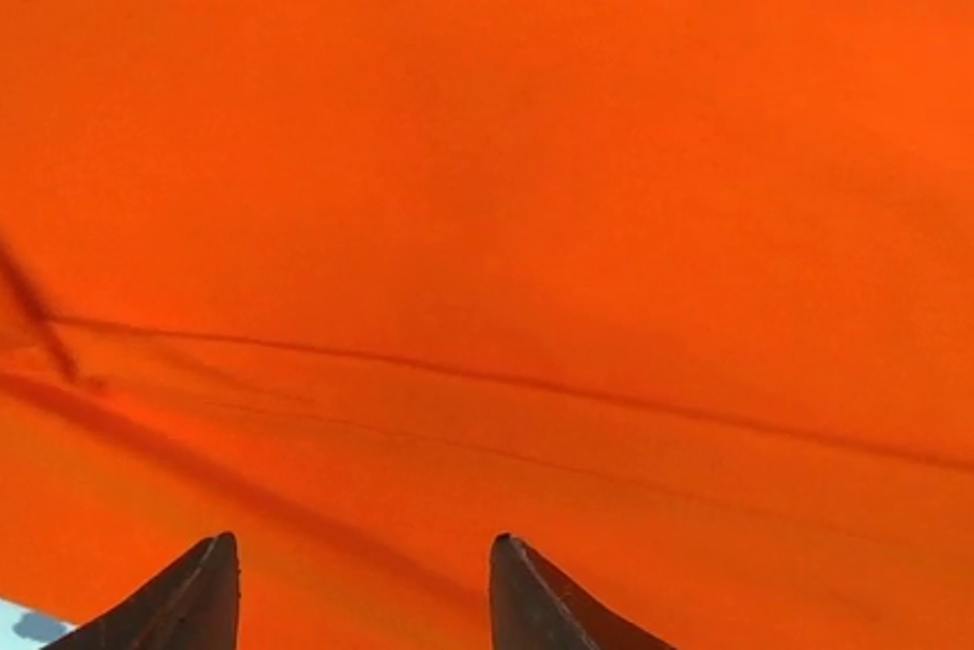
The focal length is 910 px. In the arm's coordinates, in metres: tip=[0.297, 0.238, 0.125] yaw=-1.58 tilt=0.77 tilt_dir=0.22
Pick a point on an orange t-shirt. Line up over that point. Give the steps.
Orange t-shirt: pixel (72, 230)
Going straight down, the gripper lands at: (448, 468)
Offset right in the picture ≈ -0.113 m
Offset up in the picture ≈ 0.067 m
Picture right, in the arm's axes = (cos(yaw), sin(yaw)) = (cos(-1.58), sin(-1.58)) = (-0.009, -1.000)
Picture up, in the arm's axes = (-sin(yaw), cos(yaw)) = (1.000, -0.009)
Move = offset right * picture right + offset up * picture up = -0.113 * (-0.009, -1.000) + 0.067 * (1.000, -0.009) = (0.068, 0.112) m
Goal = tip + move = (0.297, 0.238) + (0.068, 0.112) = (0.365, 0.350) m
Length of the move = sqrt(0.068^2 + 0.112^2) = 0.131 m
Lined up already (within 0.02 m)? 0.131 >= 0.02, so no
